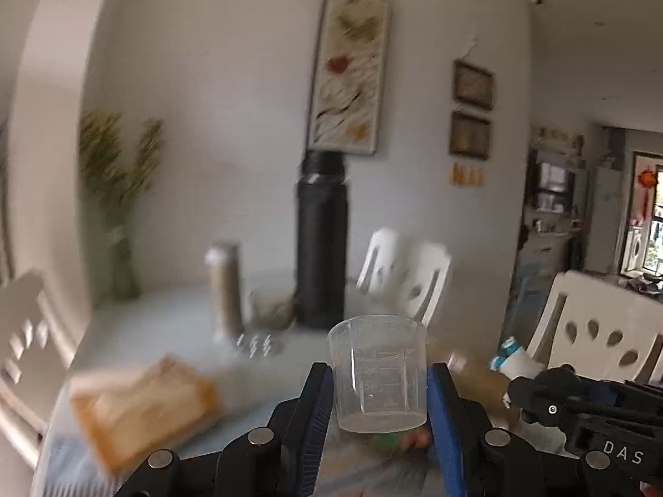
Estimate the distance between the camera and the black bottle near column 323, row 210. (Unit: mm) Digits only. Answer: 649
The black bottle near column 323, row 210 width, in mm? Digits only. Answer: 102
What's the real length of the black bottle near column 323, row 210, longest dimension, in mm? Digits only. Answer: 373
